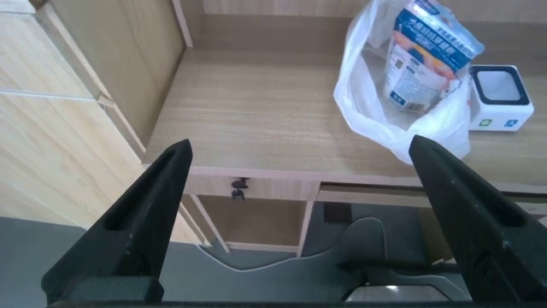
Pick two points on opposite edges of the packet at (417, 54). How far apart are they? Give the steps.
Actual size ≈ 14.2 cm
Edge pixels: (392, 35), (458, 84)
Size in pixels = sqrt((458 - 392)^2 + (84 - 35)^2) = 82 px
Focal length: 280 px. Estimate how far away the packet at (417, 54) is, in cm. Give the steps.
Depth = focal length * actual size / size in pixels = 280 * 14.2 / 82 = 48.5 cm
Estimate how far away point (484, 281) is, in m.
0.08
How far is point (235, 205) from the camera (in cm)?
106.3
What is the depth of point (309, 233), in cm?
114.3
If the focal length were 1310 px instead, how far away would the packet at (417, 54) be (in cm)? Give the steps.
Depth = focal length * actual size / size in pixels = 1310 * 14.2 / 82 = 226.9 cm
